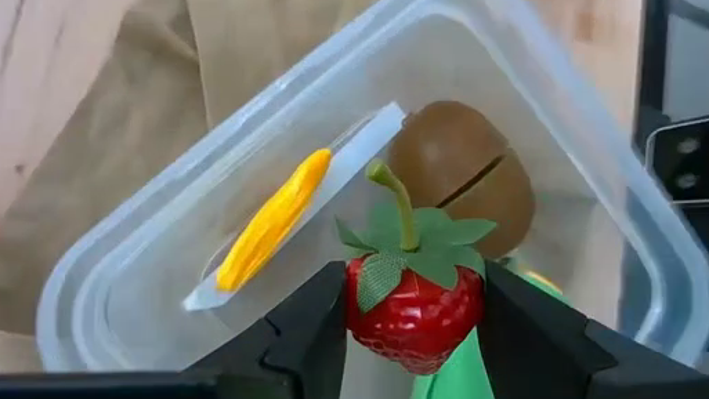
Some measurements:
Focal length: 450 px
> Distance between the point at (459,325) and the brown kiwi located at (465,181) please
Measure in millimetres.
81
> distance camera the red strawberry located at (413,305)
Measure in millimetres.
90
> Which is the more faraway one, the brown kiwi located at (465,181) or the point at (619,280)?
point at (619,280)
